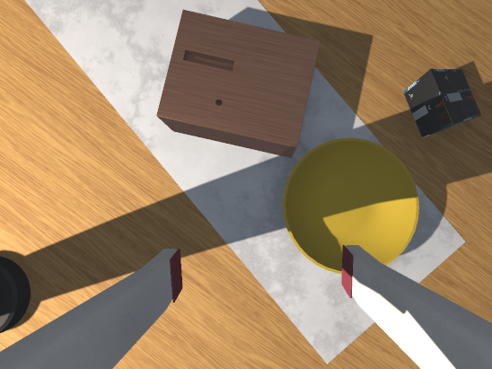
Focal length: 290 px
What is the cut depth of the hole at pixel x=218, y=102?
0.4 inches
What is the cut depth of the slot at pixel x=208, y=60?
0.3 inches
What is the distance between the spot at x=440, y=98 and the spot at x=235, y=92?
8.3 inches
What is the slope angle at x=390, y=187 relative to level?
43 deg
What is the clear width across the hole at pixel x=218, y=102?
0.3 inches
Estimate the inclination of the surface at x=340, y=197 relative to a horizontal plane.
0 deg
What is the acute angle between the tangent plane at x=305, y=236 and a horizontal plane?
45 deg
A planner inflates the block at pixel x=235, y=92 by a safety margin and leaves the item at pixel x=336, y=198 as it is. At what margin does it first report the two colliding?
0.4 inches
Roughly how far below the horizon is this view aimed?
84 deg
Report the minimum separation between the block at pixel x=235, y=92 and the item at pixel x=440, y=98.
4.6 inches
